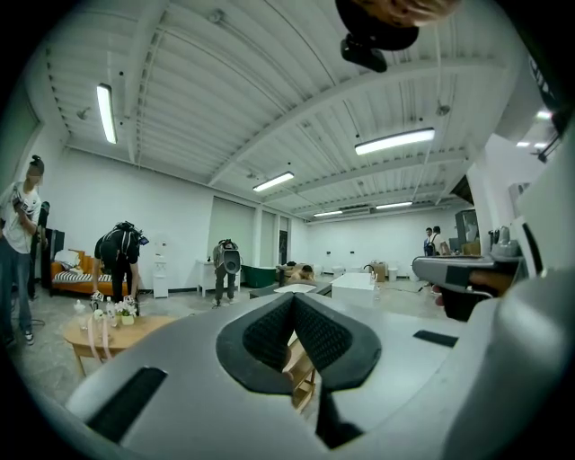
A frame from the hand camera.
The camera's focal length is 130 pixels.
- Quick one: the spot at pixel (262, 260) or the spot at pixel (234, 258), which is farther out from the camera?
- The spot at pixel (262, 260).
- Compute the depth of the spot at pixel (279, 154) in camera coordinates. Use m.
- 2.30 m.
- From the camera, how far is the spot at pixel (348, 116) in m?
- 1.40 m.
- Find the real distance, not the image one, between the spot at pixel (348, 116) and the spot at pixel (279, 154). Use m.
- 1.31 m.
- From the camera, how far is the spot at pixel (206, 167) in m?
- 2.57 m.
